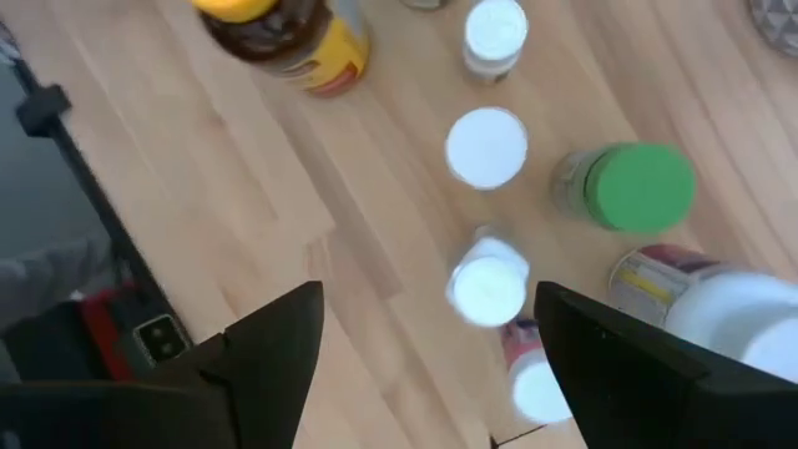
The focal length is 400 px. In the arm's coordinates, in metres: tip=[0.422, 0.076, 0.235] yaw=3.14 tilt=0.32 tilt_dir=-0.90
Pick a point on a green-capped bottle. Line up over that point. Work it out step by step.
Green-capped bottle: pixel (630, 188)
Spot straight below the gripper: (465, 225)
Offset right in the picture ≈ 0.082 m
Offset up in the picture ≈ 0.029 m
Picture right, in the arm's axes = (cos(yaw), sin(yaw)) = (cos(3.14), sin(3.14)) = (-1.000, 0.002)
Picture up, in the arm's axes = (-sin(yaw), cos(yaw)) = (-0.002, -1.000)
Move = offset right × picture right + offset up × picture up = 0.082 × (-1.000, 0.002) + 0.029 × (-0.002, -1.000) = (-0.082, -0.029) m
New position = tip + move = (0.422, 0.076) + (-0.082, -0.029) = (0.340, 0.047) m
Length of the move = √((-0.082)² + (-0.029)²) = 0.087 m
Lined up before the move (within 0.02 m)? 0.087 ≥ 0.02, so no
